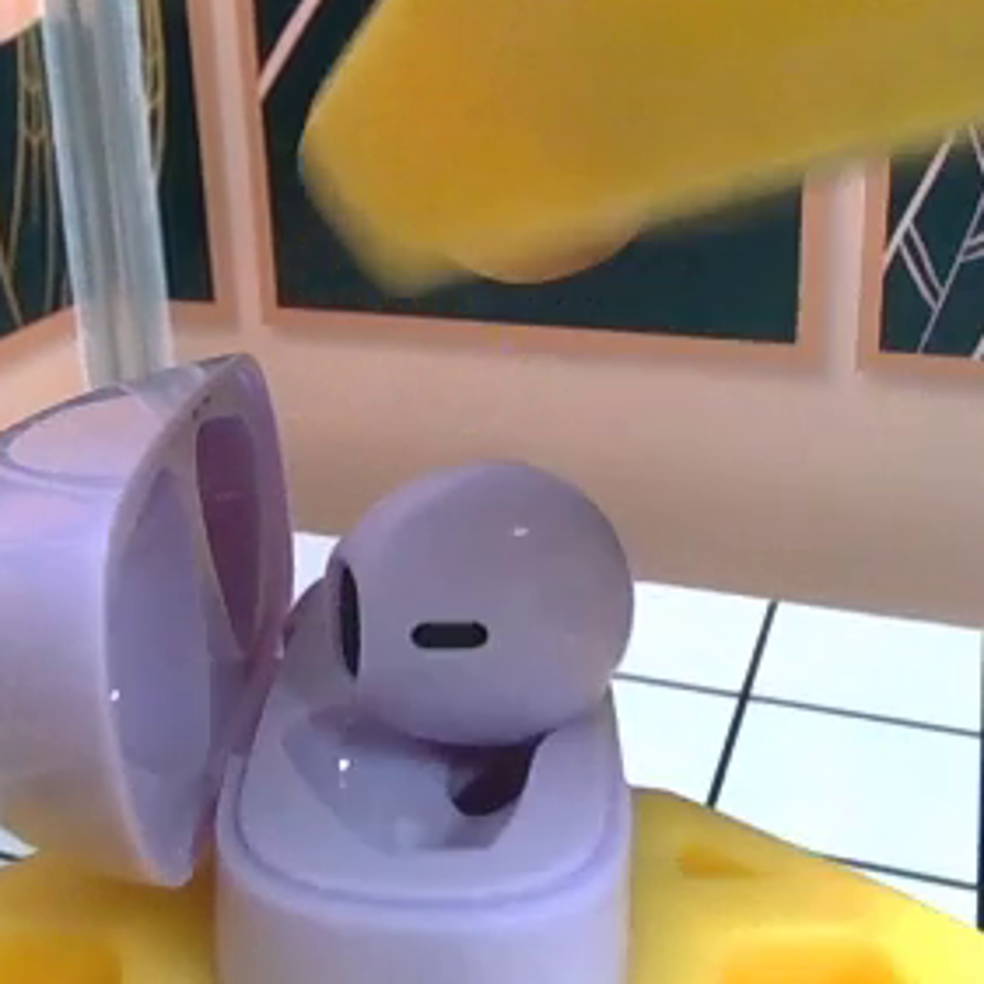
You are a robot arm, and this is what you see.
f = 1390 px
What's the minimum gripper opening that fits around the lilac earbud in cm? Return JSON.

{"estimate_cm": 1.7}

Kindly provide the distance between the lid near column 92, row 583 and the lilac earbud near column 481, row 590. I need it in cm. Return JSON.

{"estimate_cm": 2.1}

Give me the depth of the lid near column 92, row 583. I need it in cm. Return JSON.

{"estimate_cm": 6.9}

